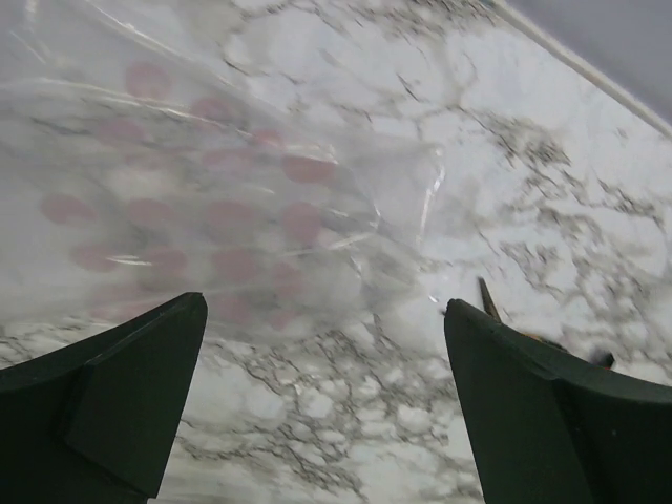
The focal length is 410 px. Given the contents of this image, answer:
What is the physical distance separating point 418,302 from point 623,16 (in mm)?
264

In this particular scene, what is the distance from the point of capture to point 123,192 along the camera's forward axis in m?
0.26

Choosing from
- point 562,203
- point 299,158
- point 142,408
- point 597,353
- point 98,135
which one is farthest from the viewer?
point 597,353

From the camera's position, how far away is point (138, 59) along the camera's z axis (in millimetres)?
254

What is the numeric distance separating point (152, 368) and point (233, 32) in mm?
240

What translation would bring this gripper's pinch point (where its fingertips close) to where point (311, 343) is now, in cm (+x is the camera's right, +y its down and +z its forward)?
(-1.5, 4.9, 17.2)

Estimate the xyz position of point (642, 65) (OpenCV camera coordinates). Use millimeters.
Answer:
(257, -162, 345)

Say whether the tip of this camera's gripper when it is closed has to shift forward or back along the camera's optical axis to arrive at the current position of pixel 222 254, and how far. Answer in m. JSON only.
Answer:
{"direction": "forward", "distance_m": 0.140}

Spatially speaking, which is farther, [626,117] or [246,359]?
[626,117]

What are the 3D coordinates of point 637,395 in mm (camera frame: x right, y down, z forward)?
(51, 24, 69)

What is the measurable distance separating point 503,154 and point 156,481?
1.104 ft

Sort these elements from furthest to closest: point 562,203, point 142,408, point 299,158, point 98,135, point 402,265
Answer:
1. point 562,203
2. point 402,265
3. point 299,158
4. point 98,135
5. point 142,408

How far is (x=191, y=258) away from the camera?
0.929 ft

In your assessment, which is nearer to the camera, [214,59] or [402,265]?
[214,59]

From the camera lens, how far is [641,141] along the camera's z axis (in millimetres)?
393

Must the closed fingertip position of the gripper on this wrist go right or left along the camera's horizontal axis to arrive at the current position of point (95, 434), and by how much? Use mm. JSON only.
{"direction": "left", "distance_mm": 44}

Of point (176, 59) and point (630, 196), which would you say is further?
point (630, 196)

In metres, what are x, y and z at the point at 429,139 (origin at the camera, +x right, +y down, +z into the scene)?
(0.072, -0.093, 0.324)

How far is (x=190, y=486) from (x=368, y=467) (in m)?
0.15

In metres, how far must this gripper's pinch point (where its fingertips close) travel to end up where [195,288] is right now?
0.17

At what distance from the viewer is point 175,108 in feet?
0.87

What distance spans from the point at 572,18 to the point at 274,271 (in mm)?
306

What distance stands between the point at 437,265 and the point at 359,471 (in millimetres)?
191

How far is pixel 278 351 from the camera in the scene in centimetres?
31.3

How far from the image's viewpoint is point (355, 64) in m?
0.30

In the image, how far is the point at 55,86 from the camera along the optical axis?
24.3 cm

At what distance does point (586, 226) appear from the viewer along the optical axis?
38.9cm
